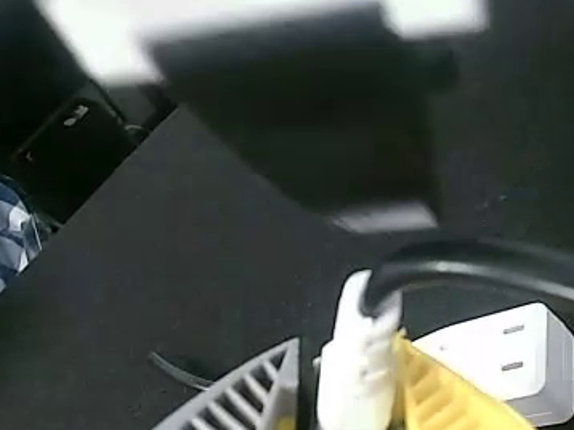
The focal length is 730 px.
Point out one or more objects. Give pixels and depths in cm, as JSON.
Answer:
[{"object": "white two-prong plug", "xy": [355, 421], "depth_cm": 10.3}, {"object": "outlet socket", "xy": [510, 361], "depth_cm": 19.4}]

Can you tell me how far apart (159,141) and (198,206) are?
0.087m

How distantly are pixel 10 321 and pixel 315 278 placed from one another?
202mm

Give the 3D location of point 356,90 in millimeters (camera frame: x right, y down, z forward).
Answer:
(8, -14, 84)

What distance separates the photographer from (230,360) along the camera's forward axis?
0.289m

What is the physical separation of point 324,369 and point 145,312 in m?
0.246

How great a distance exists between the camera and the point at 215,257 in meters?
0.340

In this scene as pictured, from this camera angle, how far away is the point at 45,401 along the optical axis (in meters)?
0.342

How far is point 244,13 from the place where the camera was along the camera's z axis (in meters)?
0.076

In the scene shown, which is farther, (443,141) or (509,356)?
(443,141)

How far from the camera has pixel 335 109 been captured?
88 millimetres

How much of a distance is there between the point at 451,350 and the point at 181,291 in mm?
161

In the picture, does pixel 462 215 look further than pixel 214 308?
No

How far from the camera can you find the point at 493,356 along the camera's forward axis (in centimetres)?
19.8

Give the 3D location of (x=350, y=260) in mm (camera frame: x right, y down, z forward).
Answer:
(25, 18, 287)

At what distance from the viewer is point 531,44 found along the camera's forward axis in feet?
1.024

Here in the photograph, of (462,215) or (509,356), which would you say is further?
(462,215)

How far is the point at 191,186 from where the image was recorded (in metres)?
0.394
